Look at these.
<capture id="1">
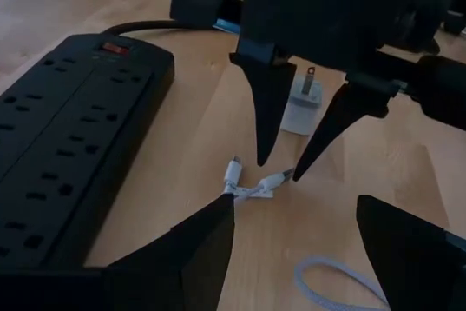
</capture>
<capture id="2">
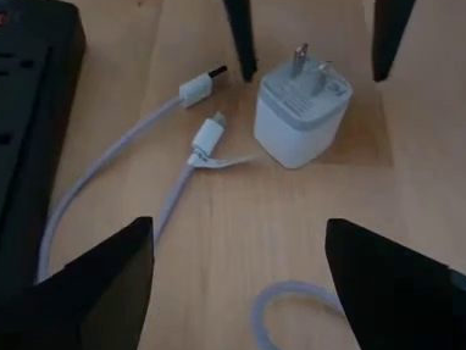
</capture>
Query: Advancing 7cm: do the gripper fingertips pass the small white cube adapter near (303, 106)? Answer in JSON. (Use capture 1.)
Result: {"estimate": false}
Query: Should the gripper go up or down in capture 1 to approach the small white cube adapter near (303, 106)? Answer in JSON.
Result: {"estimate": "up"}
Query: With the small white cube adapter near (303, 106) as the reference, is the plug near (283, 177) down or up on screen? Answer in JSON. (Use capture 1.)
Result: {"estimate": "down"}
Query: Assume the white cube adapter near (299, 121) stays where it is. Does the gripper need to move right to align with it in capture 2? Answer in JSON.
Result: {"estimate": true}
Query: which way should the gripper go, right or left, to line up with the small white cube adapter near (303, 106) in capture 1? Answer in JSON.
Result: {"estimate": "right"}
